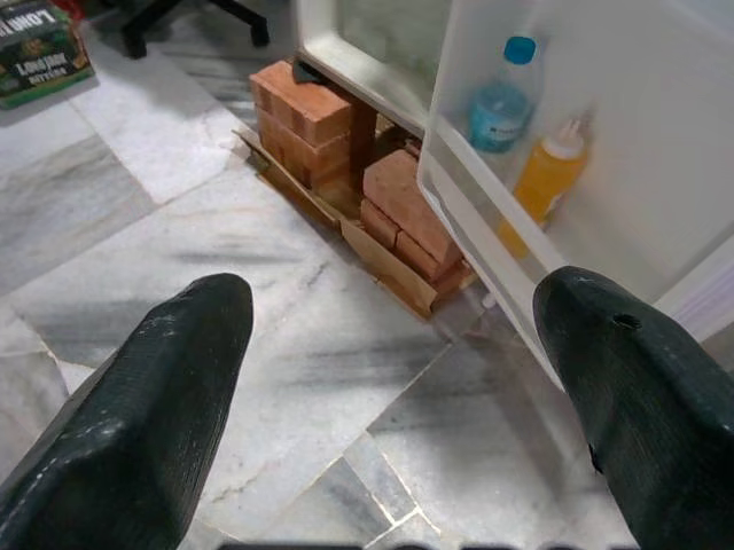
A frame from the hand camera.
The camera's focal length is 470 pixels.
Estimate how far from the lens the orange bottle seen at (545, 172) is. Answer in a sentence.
The camera sees the orange bottle seen at (545, 172) at a depth of 46.4 centimeters.
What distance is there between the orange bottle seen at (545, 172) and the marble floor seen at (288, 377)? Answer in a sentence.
The distance separating the orange bottle seen at (545, 172) and the marble floor seen at (288, 377) is roughly 52.2 centimeters.
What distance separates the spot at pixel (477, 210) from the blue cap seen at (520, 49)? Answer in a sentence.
The blue cap seen at (520, 49) lies at a distance from the spot at pixel (477, 210) of about 17.0 centimeters.
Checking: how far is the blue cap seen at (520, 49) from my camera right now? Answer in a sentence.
In this image, the depth of the blue cap seen at (520, 49) is roughly 45.1 centimeters.
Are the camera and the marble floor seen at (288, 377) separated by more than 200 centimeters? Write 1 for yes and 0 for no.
0
